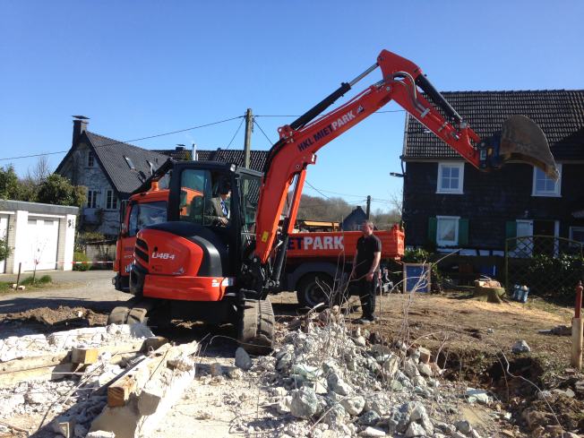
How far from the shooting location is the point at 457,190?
22328 mm

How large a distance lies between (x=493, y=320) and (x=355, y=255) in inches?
133

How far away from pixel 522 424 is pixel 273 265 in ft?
12.8

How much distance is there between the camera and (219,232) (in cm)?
776

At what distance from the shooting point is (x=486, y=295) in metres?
14.2

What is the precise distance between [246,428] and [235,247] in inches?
137

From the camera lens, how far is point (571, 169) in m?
21.5

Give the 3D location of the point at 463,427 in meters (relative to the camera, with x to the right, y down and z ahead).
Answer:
(1.51, 1.84, 4.66)

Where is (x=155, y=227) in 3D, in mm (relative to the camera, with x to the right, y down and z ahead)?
(-1923, 114, 7461)

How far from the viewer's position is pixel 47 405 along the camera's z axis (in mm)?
4895

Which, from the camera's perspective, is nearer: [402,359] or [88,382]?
[88,382]

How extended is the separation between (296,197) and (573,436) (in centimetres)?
490

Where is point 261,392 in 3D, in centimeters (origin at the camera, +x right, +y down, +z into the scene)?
(-30, 176, 538)

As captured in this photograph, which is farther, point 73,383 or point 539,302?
point 539,302

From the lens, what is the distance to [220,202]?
7.89 meters

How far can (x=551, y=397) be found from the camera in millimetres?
5664

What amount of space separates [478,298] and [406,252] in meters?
4.19

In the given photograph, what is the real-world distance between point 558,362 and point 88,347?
5.84 meters

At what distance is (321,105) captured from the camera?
26.0 feet

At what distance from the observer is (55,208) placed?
23016 mm

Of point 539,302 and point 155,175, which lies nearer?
point 155,175

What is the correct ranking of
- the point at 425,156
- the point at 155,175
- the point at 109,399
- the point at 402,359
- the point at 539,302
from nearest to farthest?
1. the point at 109,399
2. the point at 402,359
3. the point at 155,175
4. the point at 539,302
5. the point at 425,156

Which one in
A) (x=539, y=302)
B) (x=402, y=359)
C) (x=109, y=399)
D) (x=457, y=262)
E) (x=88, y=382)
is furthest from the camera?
(x=457, y=262)
